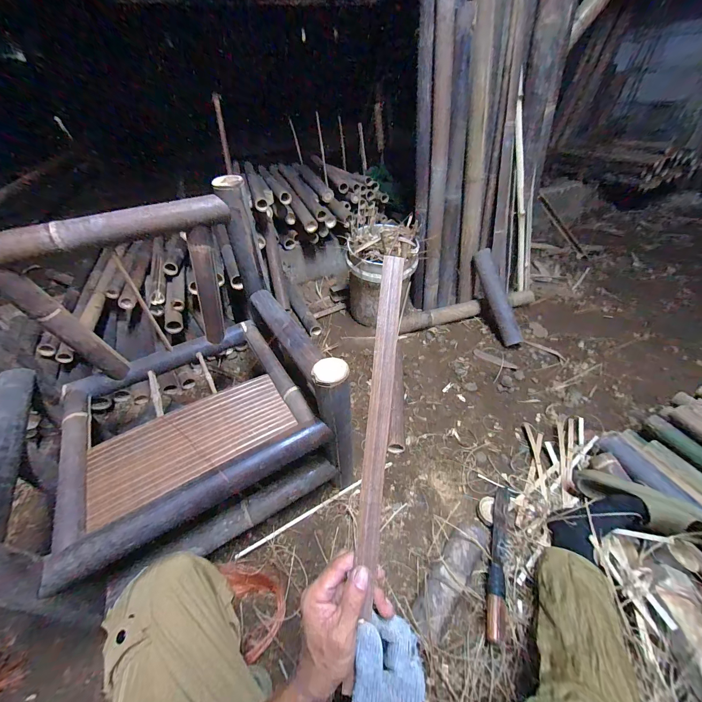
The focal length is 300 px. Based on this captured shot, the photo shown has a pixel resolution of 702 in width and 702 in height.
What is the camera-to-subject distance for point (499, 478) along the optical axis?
872 millimetres

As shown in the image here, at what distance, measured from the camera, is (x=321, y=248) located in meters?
1.712

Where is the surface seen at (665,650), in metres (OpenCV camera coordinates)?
(0.597, 0.567, 0.571)

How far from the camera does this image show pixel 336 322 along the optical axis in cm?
146.5

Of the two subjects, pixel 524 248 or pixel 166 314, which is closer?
pixel 166 314

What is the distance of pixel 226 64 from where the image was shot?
1.624 m

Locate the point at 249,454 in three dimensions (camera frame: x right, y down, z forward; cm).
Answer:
(-20.8, 21.2, 61.6)

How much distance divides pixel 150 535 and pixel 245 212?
0.688 m

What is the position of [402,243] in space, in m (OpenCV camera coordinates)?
(0.205, -0.426, 1.198)

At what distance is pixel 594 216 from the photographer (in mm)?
2146

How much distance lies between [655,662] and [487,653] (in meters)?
0.304

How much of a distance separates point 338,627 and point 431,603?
0.461 meters

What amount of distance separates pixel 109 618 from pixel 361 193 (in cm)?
174.7

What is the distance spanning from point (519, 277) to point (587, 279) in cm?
54.8

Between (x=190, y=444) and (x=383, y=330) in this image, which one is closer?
(x=383, y=330)

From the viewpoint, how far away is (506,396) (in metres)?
1.099

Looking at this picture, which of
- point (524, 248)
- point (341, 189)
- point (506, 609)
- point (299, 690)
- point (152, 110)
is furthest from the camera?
point (341, 189)

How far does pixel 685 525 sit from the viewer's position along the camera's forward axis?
62.0 centimetres

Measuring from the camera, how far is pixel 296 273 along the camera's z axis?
5.737 feet

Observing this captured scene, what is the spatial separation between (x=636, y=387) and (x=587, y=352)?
212 mm

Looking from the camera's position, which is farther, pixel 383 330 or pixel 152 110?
pixel 152 110

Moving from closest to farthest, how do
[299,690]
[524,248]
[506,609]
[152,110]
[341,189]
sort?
[299,690], [506,609], [152,110], [524,248], [341,189]

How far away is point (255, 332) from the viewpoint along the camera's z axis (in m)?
0.907
